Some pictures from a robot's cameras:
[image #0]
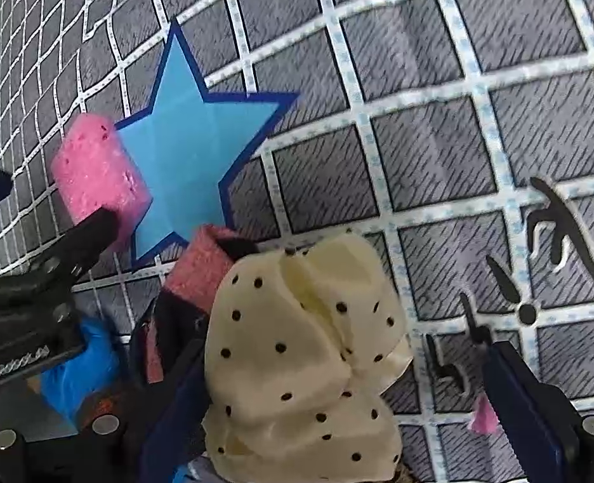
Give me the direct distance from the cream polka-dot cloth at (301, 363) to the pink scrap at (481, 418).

roughly 8.1 cm

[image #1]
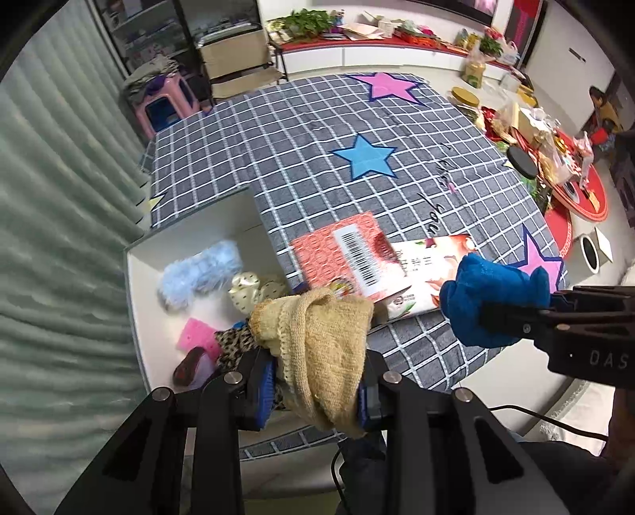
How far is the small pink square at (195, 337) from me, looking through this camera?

roughly 29.5 cm

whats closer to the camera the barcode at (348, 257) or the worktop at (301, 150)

the barcode

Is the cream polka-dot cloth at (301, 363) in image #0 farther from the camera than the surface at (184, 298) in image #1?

no

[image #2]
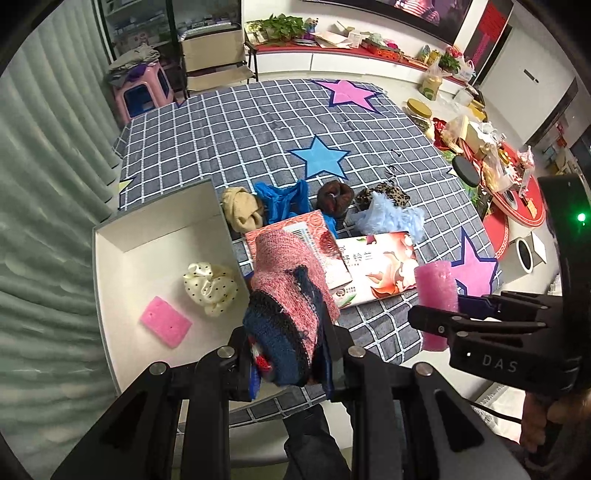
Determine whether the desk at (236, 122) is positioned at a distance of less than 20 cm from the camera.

no

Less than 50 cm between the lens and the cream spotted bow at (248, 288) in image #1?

yes

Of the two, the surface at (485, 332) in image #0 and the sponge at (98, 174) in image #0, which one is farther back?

the sponge at (98, 174) in image #0

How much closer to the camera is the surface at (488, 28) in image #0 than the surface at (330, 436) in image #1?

16.1 cm

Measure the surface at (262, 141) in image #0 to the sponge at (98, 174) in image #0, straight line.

roughly 10.1 cm

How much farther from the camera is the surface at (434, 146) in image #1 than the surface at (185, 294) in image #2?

11.1 cm

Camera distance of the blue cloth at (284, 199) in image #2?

roughly 34.3 cm

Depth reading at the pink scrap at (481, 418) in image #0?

roughly 12.2 cm

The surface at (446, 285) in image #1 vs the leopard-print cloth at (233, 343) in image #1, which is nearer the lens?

the surface at (446, 285) in image #1

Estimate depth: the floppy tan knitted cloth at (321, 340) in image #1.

roughly 8.6 cm

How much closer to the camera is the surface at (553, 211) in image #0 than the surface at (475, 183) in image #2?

36.6 cm

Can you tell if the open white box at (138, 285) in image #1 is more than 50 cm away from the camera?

no

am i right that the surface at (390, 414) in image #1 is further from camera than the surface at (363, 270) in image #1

no

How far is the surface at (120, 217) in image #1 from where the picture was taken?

roughly 83.8 cm

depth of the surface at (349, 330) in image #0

roughly 9.4 cm

